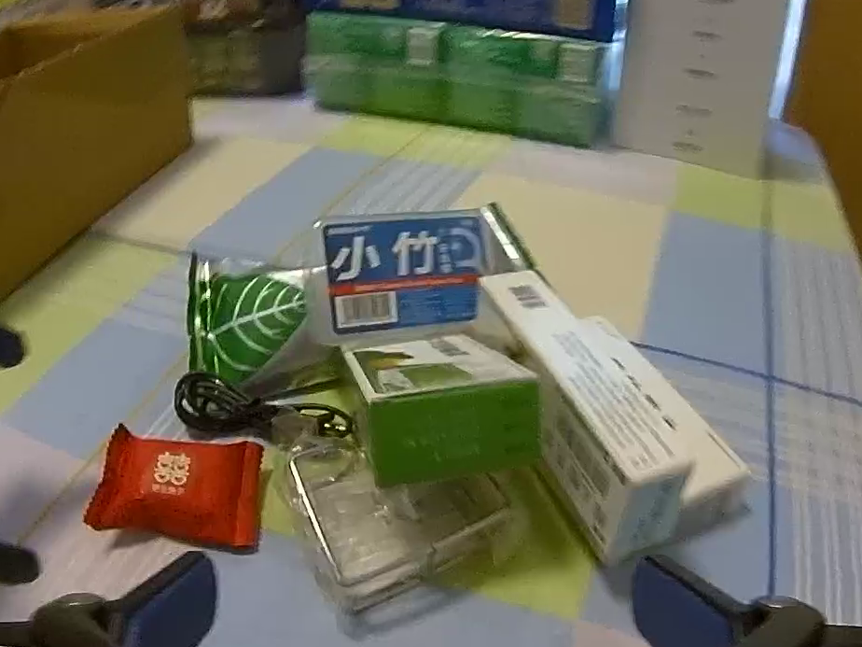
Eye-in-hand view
[request] Compared with the red packet at (184, 491), is the cardboard box at (707, 11) the object that calls for a wider grip from the robot hand?
[reply] yes
[request] Someone mistakenly called the smaller of these two the bigger one. Which did they call bigger, the cardboard box at (707, 11) or the red packet at (184, 491)?
[reply] the red packet
